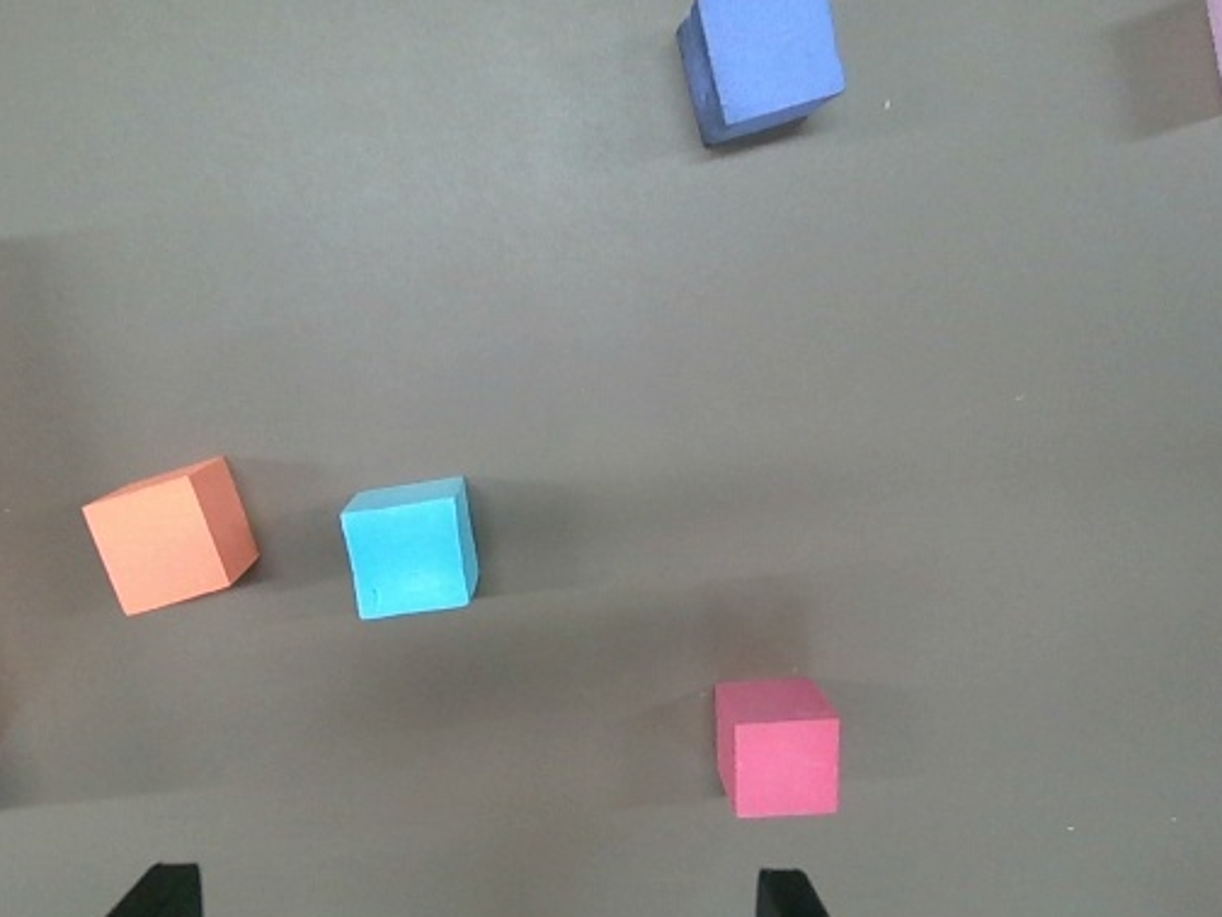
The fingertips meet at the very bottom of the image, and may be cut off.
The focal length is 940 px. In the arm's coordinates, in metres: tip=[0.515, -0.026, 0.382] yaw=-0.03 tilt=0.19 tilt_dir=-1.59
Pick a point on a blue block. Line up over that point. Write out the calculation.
Blue block: pixel (760, 40)
Where the gripper would land: (522, 457)
Offset right in the image ≈ 0.116 m
Offset up in the image ≈ 0.207 m
Image right, in the arm's axes = (cos(yaw), sin(yaw)) = (cos(-0.03), sin(-0.03)) = (1.000, -0.030)
Image up, in the arm's axes = (-sin(yaw), cos(yaw)) = (0.030, 1.000)
Move = offset right × image right + offset up × image up = 0.116 × (1.000, -0.030) + 0.207 × (0.030, 1.000) = (0.122, 0.204) m
New position = tip + move = (0.515, -0.026) + (0.122, 0.204) = (0.637, 0.178) m
Length of the move = √(0.122² + 0.204²) = 0.238 m
Lined up to begin with (within 0.02 m)? 0.238 ≥ 0.02, so no
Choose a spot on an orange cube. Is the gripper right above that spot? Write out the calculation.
Orange cube: pixel (173, 534)
Where the gripper would land: (522, 457)
Offset right in the image ≈ -0.180 m
Offset up in the image ≈ -0.024 m
Image right, in the arm's axes = (cos(yaw), sin(yaw)) = (cos(-0.03), sin(-0.03)) = (1.000, -0.030)
Image up, in the arm's axes = (-sin(yaw), cos(yaw)) = (0.030, 1.000)
Move = offset right × image right + offset up × image up = -0.180 × (1.000, -0.030) + (-0.024) × (0.030, 1.000) = (-0.181, -0.019) m
New position = tip + move = (0.515, -0.026) + (-0.181, -0.019) = (0.334, -0.045) m
Length of the move = √((-0.181)² + (-0.019)²) = 0.182 m
Lined up (within 0.02 m)? 0.182 ≥ 0.02, so no
